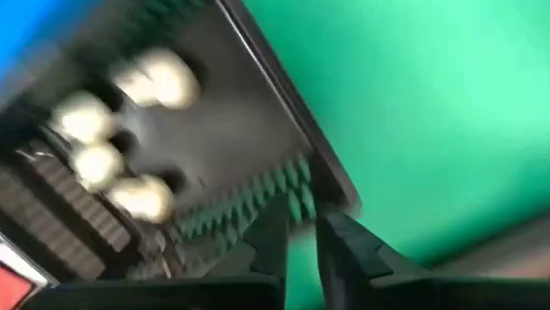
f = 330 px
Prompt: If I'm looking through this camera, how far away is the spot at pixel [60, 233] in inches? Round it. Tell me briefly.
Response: Close to 7 inches.

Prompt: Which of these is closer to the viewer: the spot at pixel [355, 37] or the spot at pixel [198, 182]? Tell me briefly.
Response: Looks like the spot at pixel [355, 37].

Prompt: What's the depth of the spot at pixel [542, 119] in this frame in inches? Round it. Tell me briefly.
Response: Approximately 6 inches.

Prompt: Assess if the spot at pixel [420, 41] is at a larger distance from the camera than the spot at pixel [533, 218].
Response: no

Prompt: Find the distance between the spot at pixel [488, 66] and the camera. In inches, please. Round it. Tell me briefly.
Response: Roughly 6 inches from the viewpoint.

